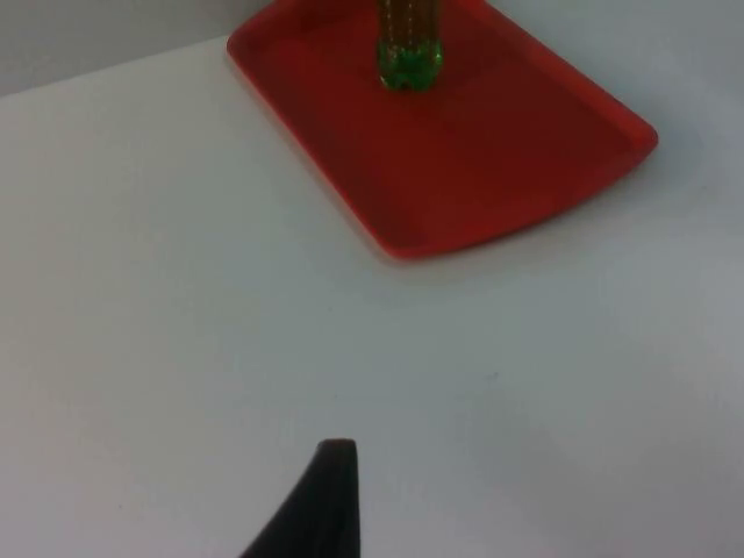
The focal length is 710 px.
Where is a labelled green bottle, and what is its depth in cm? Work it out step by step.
Location: (409, 45)
Edge pixels: (378, 45), (441, 45)
Apparent size = 441 - 378 = 63 px
Real size ≈ 5.6 cm
Depth = focal length · real size / apparent size = 710 · 5.6 / 63 = 63.1 cm
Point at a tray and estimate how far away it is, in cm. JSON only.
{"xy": [456, 165], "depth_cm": 58.6}
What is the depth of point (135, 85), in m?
0.68
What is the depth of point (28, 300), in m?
0.52
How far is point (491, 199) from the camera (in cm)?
56.0
